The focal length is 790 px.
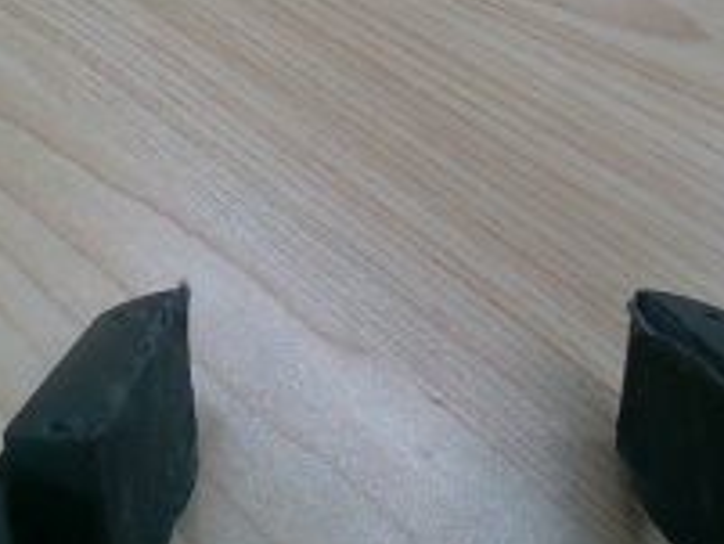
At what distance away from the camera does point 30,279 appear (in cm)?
12.0

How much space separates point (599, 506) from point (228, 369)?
5.4cm

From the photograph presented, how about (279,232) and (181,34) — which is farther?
(181,34)

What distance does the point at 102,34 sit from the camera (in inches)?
5.92

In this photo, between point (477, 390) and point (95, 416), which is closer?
point (95, 416)

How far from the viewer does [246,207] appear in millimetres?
129

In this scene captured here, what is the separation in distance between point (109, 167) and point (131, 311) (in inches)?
2.17

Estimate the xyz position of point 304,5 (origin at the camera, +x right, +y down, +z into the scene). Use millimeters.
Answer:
(-12, -52, 156)

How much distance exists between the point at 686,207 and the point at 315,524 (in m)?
0.079

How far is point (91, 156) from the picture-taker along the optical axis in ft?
0.440

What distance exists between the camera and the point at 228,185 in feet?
0.430

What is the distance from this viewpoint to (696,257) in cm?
12.5

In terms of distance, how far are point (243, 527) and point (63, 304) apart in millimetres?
45

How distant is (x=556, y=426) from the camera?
0.109 metres

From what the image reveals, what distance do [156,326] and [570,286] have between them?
2.62 inches

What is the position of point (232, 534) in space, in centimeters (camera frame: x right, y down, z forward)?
(-1.7, 3.4, 10.0)

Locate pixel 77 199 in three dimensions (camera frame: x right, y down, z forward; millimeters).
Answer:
(-47, -12, 129)

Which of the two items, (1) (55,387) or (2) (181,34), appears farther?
(2) (181,34)

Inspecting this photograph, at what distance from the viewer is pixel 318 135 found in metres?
0.137

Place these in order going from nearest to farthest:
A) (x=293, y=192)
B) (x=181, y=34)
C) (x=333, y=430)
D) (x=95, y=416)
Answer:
(x=95, y=416), (x=333, y=430), (x=293, y=192), (x=181, y=34)

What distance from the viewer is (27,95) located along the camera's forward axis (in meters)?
0.141

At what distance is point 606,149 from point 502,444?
58mm

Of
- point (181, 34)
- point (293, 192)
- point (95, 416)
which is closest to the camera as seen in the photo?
point (95, 416)
